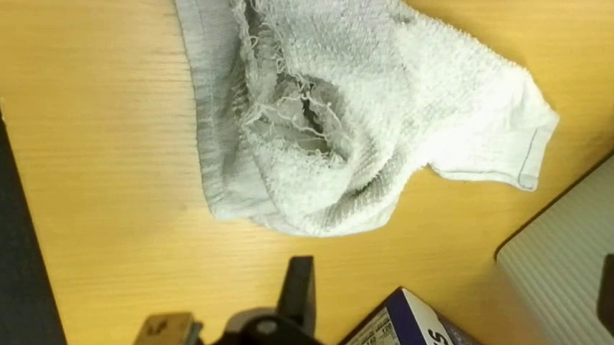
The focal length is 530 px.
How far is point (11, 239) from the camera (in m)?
1.167
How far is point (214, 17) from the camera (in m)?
0.338
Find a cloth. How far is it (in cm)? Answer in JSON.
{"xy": [353, 93], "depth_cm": 31.6}
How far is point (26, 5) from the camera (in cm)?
31.5
